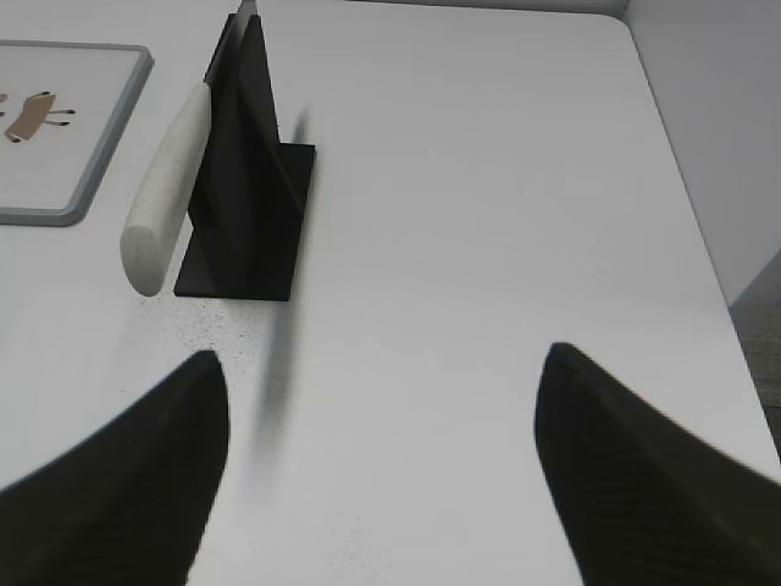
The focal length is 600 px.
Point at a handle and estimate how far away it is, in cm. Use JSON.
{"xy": [155, 216], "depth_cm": 26.0}
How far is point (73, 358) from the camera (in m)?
0.38
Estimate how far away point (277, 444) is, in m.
0.35
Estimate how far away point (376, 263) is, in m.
0.43
